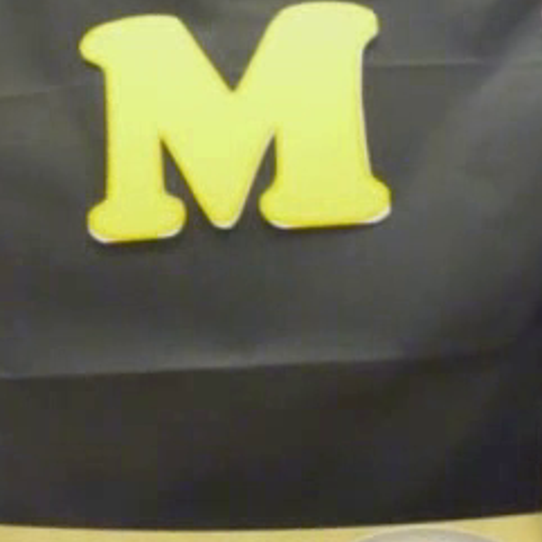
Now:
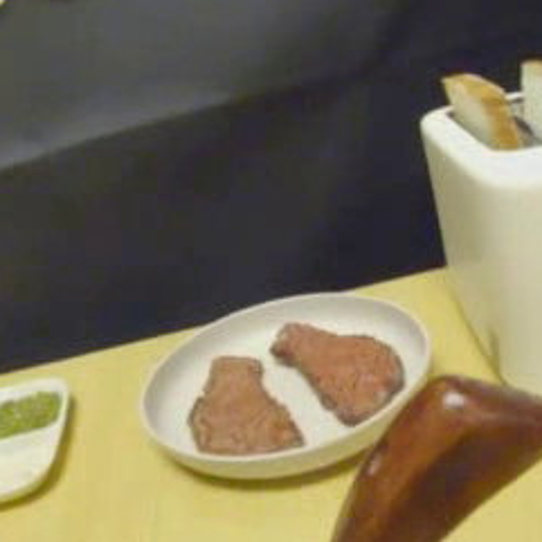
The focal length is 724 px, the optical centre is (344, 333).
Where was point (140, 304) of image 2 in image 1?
[292, 493]
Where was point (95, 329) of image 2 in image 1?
[254, 506]
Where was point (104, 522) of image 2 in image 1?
out of view
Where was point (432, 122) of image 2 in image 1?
out of view
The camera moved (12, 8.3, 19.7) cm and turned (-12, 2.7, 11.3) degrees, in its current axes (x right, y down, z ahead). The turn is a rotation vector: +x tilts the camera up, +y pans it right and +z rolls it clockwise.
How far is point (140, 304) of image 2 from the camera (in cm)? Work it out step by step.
Match in image 1: (292, 493)
Lens distortion: too large to triangulate
Depth: about 69.8 cm
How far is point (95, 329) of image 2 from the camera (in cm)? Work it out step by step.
Match in image 1: (254, 506)
Lens distortion: too large to triangulate
Depth: about 70.0 cm
